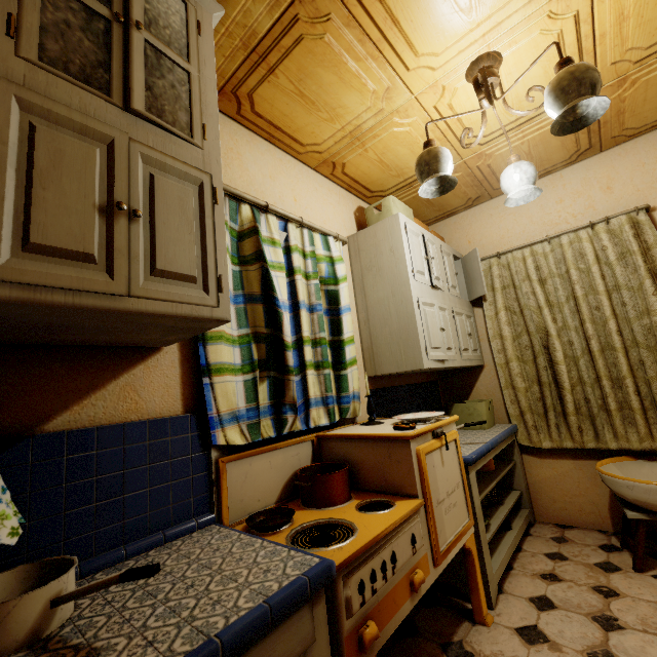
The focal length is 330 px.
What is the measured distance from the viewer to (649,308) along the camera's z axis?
7.59 ft

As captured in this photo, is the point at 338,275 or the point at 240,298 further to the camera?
the point at 338,275

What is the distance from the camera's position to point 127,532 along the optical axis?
1.13 metres

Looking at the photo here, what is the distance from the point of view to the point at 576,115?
4.71 ft

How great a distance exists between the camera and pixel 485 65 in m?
1.75

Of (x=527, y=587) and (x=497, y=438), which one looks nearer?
(x=527, y=587)

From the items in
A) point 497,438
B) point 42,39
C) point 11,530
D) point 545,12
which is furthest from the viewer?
point 497,438

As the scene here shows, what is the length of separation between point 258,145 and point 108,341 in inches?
61.4

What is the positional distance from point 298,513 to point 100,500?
0.76 metres

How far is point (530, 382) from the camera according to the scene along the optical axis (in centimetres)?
285

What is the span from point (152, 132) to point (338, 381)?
1562 mm

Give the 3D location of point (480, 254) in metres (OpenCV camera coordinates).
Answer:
(1.50, -0.73, 3.23)

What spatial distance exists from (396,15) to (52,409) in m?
2.13

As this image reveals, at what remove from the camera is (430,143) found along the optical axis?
1.76m

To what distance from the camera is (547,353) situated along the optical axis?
269cm

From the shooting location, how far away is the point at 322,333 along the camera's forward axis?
80.1 inches

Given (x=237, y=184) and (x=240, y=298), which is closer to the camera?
(x=240, y=298)

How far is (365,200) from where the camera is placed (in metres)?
2.98

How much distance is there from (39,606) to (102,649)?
20 centimetres

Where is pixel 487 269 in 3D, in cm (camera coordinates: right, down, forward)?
(149, -55, 308)

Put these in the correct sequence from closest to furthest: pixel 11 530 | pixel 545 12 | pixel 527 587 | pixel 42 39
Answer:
pixel 11 530
pixel 42 39
pixel 545 12
pixel 527 587

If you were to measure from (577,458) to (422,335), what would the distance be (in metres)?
1.75

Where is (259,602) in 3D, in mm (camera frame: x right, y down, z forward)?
(-167, 658, 790)
